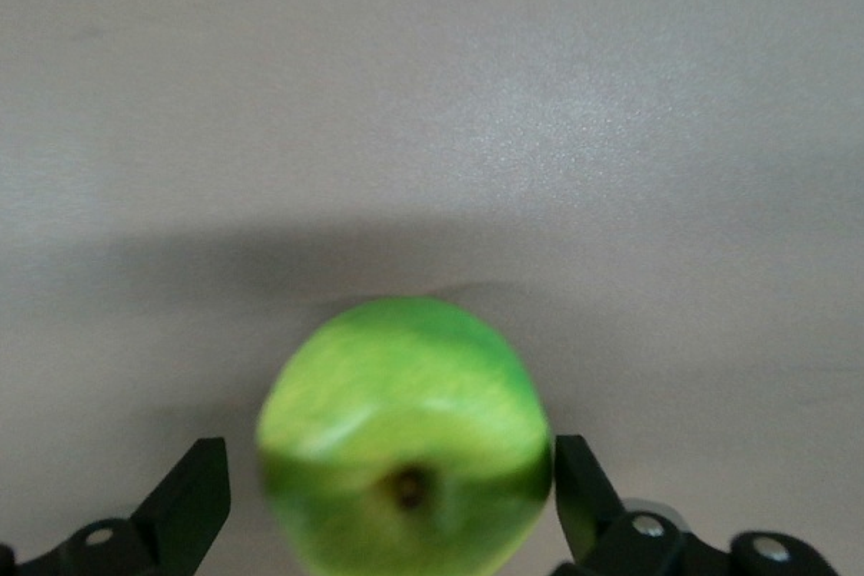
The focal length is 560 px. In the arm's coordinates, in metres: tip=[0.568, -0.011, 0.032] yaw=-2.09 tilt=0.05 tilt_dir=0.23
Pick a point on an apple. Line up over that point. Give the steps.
Apple: at (403, 437)
Where the gripper would land: (391, 447)
Error right in the image ≈ 0.007 m
Error up in the image ≈ 0.016 m
Image right, in the arm's axes = (cos(yaw), sin(yaw)) = (cos(-2.09), sin(-2.09)) = (-0.496, -0.868)
Image up, in the arm's axes = (-sin(yaw), cos(yaw)) = (0.868, -0.496)
Move = error right × image right + error up × image up = 0.007 × (-0.496, -0.868) + 0.016 × (0.868, -0.496) = (0.010, -0.014) m
Goal = tip + move = (0.568, -0.011) + (0.010, -0.014) = (0.578, -0.025) m
Length of the move = √(0.010² + (-0.014)²) = 0.017 m
Lined up before moving (within 0.02 m)? 0.017 < 0.02, so yes
